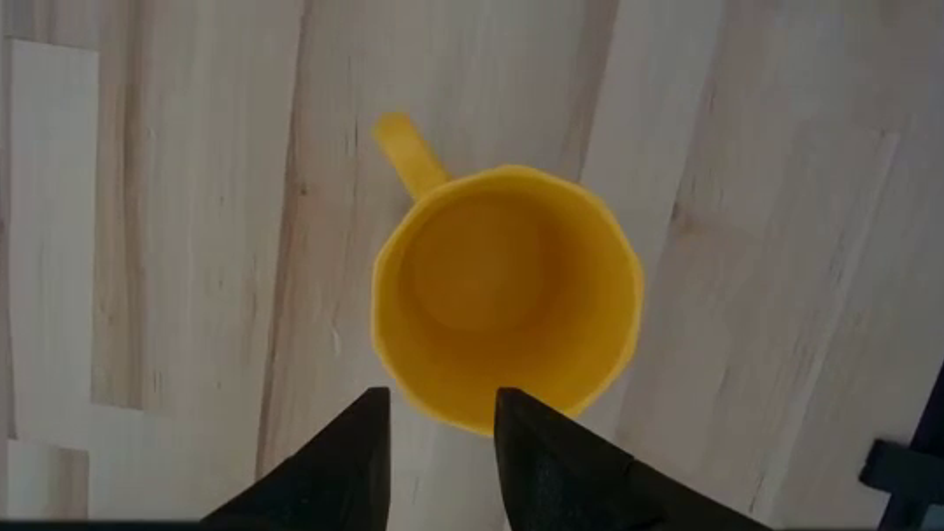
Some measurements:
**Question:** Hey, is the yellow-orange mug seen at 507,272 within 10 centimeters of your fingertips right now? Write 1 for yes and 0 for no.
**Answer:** 0

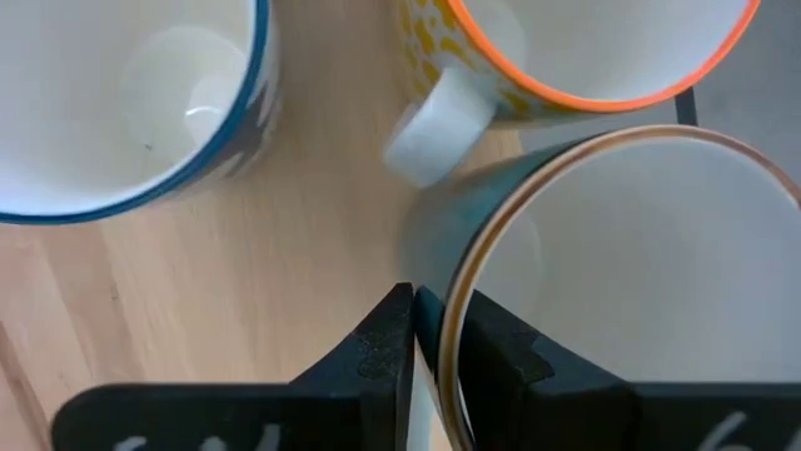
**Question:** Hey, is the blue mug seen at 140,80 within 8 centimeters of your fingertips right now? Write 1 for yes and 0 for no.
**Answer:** 0

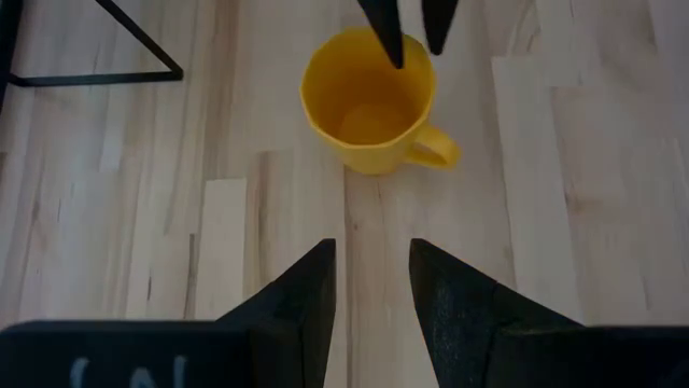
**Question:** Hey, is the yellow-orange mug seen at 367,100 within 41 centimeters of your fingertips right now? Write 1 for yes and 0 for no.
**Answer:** 1

